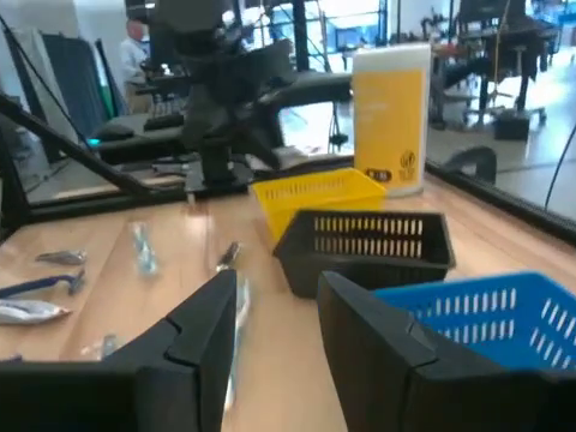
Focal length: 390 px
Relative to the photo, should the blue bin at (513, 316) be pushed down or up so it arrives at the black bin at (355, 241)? up
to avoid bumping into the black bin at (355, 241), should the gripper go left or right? left
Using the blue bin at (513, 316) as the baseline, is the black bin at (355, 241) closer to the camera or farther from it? farther
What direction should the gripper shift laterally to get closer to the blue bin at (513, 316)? right
